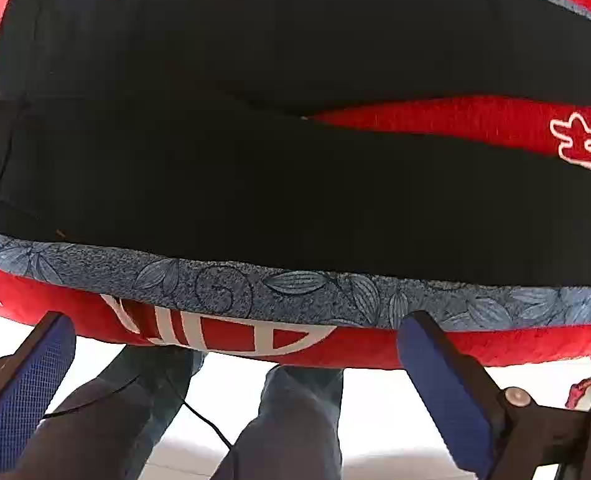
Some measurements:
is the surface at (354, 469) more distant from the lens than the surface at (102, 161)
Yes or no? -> Yes.
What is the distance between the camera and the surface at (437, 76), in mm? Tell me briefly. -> Depth: 311 mm.
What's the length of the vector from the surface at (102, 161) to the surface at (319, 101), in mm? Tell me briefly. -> Roughly 219 mm in a straight line.
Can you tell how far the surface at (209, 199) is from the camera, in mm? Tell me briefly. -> The camera is 344 mm from the surface at (209, 199).
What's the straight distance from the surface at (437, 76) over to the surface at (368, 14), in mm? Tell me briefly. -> My estimate is 87 mm.
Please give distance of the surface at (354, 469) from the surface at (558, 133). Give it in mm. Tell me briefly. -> Just about 855 mm.
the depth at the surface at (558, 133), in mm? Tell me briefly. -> Close to 303 mm.
